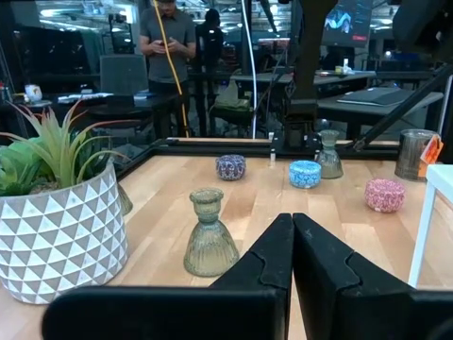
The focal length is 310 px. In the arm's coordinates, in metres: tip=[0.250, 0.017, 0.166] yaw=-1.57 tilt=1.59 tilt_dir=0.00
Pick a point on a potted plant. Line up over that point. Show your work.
Potted plant: at (45, 206)
Going straight down, the gripper lands: below the image
Gap right in the image ≈ -0.211 m
Gap up in the image ≈ 0.159 m
Image right, in the arm's axes = (cos(yaw), sin(yaw)) = (cos(-1.57), sin(-1.57)) = (0.001, -1.000)
Image up, in the arm's axes = (-sin(yaw), cos(yaw)) = (1.000, 0.001)
Move = gap right · image right + gap up · image up = -0.211 · (0.001, -1.000) + 0.159 · (1.000, 0.001) = (0.159, 0.211) m
New position = tip + move = (0.250, 0.017) + (0.159, 0.211) = (0.409, 0.228) m
Length of the move = √(0.159² + 0.211²) = 0.264 m
Lined up already (within 0.02 m)? 0.264 ≥ 0.02, so no
